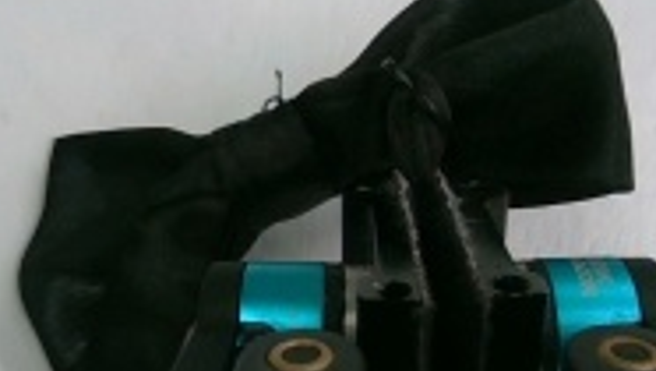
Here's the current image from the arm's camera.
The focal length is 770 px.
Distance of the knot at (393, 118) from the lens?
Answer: 106mm.
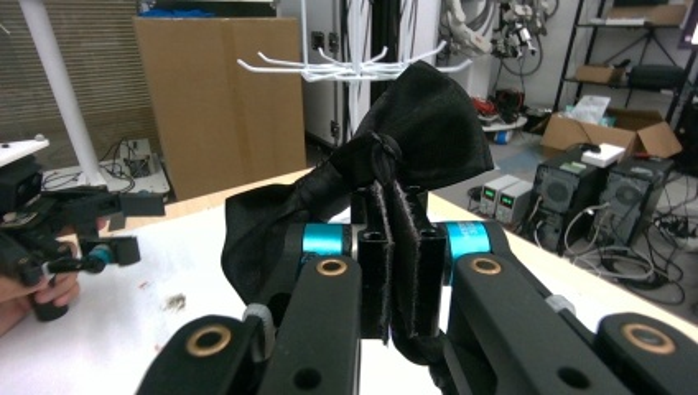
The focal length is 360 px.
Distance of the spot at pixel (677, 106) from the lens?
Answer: 2243mm.
